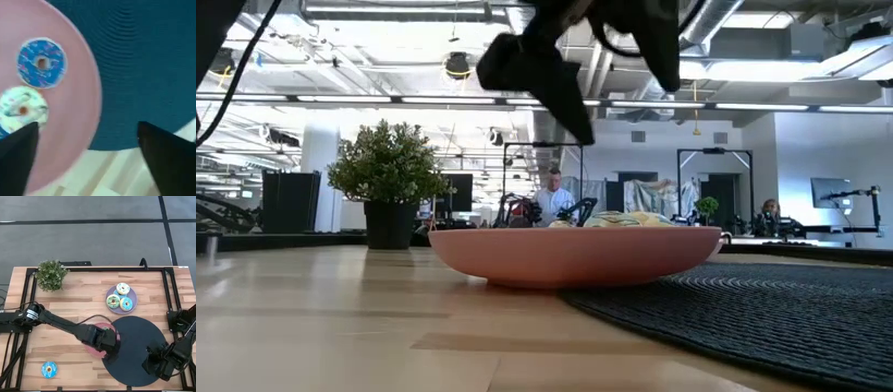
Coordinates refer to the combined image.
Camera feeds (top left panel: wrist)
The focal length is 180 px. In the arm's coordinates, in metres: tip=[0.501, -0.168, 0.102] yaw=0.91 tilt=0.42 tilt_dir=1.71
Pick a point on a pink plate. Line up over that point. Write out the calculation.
Pink plate: at (61, 33)
Going straight down, the gripper lands at: (60, 113)
Gap right in the image ~ -0.003 m
Gap up in the image ~ 0.079 m
Image right, in the arm's axes = (cos(yaw), sin(yaw)) = (cos(0.91), sin(0.91)) = (0.614, 0.790)
Image up, in the arm's axes = (-sin(yaw), cos(yaw)) = (-0.790, 0.614)
Move = gap right * image right + gap up * image up = -0.003 * (0.614, 0.790) + 0.079 * (-0.790, 0.614) = (-0.064, 0.046) m
New position = tip + move = (0.501, -0.168) + (-0.064, 0.046) = (0.437, -0.122) m
Length of the move = sqrt((-0.064)**2 + 0.046**2) = 0.079 m
Lined up already (within 0.02 m)? 0.079 >= 0.02, so no
